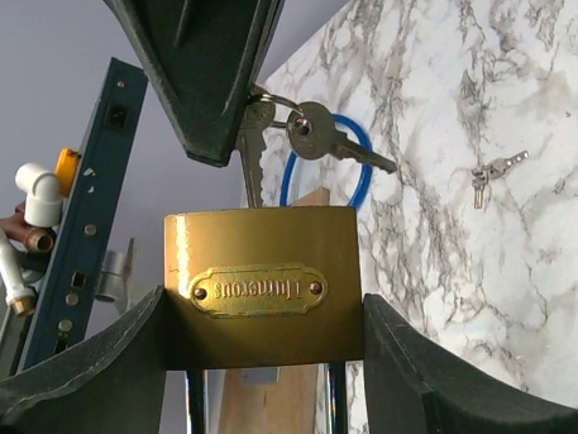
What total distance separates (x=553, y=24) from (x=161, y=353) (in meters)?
0.515

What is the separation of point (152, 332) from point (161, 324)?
0.010 metres

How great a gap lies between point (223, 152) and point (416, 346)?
81mm

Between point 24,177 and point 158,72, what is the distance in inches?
18.08

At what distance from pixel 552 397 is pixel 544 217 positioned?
15.1 centimetres

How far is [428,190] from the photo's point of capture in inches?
21.83

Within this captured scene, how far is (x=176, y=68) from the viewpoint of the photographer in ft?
0.494

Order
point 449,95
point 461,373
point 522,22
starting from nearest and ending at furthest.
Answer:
1. point 461,373
2. point 522,22
3. point 449,95

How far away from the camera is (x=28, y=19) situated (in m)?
0.833

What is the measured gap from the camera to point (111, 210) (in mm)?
493

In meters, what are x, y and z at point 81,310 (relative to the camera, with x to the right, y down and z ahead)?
(-0.189, 0.085, 0.445)

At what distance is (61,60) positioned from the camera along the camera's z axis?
845 millimetres

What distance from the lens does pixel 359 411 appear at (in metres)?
0.525

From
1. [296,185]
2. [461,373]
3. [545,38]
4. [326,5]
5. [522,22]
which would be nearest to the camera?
[461,373]

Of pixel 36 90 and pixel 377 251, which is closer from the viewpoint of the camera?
pixel 377 251

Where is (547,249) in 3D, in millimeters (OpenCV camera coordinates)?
(218, 28, 413)

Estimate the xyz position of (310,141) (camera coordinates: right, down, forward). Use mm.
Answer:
(7, -25, 169)

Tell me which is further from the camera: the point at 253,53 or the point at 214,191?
the point at 214,191

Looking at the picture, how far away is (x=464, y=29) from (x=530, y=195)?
0.249 meters

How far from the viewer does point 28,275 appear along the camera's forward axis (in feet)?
1.768

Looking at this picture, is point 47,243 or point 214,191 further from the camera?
point 214,191

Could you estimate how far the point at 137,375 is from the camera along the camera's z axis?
0.335ft

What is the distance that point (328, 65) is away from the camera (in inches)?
33.40
